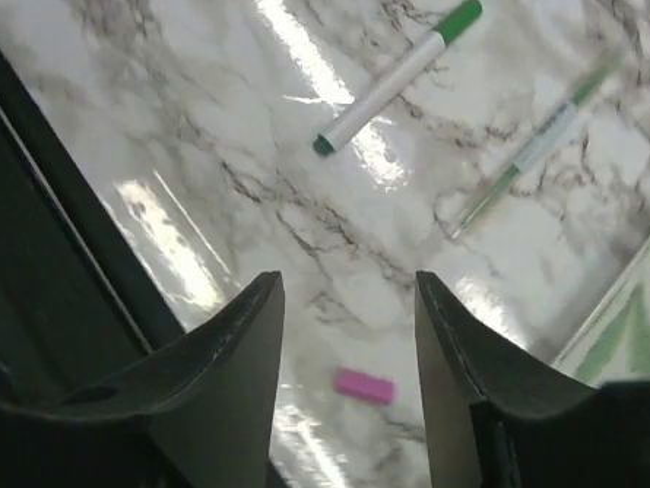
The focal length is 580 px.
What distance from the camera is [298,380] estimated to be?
12.44 inches

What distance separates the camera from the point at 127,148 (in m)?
0.322

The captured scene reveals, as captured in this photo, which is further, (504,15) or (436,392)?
(504,15)

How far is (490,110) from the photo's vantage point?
1.032 ft

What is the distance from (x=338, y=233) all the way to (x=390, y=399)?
3.72 inches

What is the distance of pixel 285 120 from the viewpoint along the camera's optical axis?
12.55 inches

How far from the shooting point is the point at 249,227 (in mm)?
318

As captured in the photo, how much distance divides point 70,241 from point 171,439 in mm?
281

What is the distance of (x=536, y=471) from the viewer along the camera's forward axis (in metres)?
0.050

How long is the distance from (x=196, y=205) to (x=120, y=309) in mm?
69

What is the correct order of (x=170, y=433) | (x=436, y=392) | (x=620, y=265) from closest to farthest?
1. (x=170, y=433)
2. (x=436, y=392)
3. (x=620, y=265)

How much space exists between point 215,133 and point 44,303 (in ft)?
0.422

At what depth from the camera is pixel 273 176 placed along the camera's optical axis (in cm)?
31.8

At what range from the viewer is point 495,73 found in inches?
12.40

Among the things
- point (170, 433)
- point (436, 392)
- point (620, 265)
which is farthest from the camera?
point (620, 265)

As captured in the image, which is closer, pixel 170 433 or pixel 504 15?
pixel 170 433

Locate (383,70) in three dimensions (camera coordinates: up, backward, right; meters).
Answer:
(0.098, -0.318, 0.033)

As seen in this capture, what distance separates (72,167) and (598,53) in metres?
0.303

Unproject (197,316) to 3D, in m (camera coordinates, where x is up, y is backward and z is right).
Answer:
(-0.039, -0.319, -0.068)

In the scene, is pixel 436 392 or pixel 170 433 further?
pixel 436 392

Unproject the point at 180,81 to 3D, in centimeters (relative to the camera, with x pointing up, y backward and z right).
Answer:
(9.1, -32.1, -8.0)

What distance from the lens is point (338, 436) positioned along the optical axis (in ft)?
1.032

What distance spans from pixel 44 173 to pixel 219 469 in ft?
0.923
